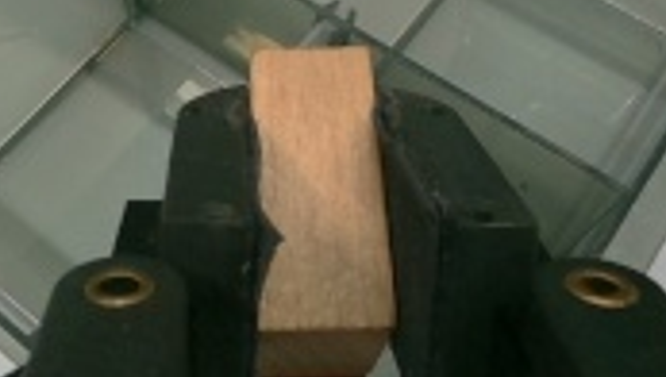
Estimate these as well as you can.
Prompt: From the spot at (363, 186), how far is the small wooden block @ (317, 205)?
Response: 0.2 inches

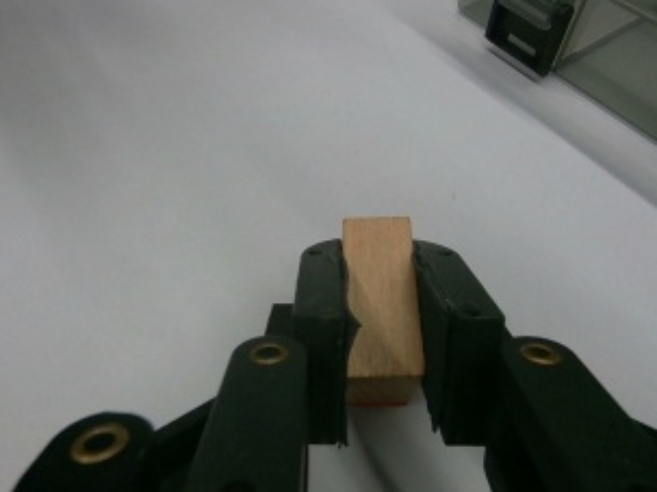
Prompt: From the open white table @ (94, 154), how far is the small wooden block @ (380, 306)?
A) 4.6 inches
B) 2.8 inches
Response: A) 4.6 inches

